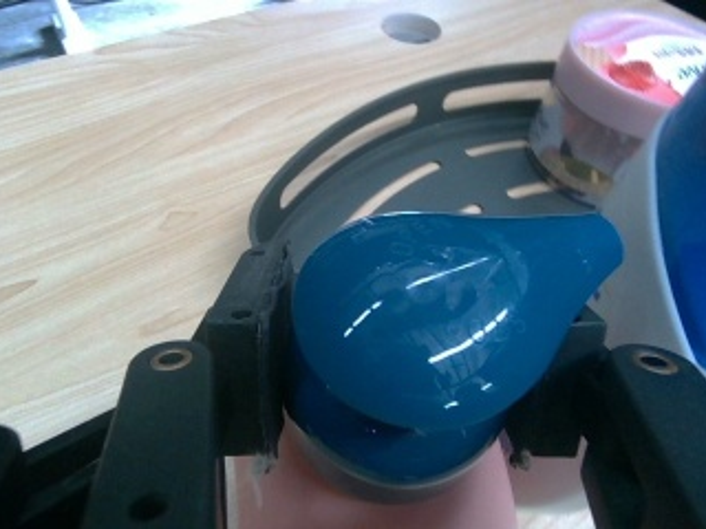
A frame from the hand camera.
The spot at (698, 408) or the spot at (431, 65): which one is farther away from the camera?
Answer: Looks like the spot at (431, 65).
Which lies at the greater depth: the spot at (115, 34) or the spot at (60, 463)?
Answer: the spot at (115, 34)
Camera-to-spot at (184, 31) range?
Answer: The camera is 37.1cm from the spot at (184, 31).
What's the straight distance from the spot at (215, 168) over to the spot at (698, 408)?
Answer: Close to 26.5cm.
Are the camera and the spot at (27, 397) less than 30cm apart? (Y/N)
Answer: Y.
